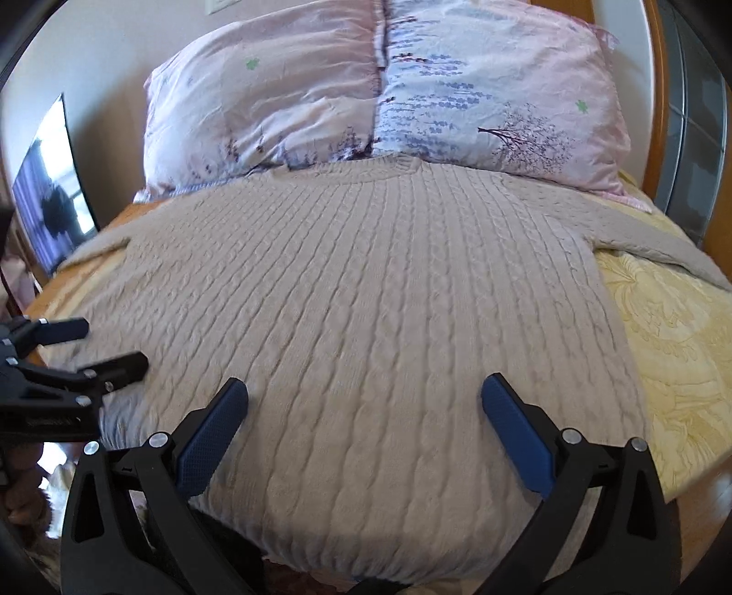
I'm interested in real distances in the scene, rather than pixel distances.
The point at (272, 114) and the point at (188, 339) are forty centimetres apart.
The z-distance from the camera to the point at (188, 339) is fifteen centimetres.
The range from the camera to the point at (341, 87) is thirty-six centimetres.
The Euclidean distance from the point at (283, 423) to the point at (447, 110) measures forty centimetres.
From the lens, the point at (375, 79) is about thirty-six centimetres away.
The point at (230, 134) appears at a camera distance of thirty-eight centimetres.
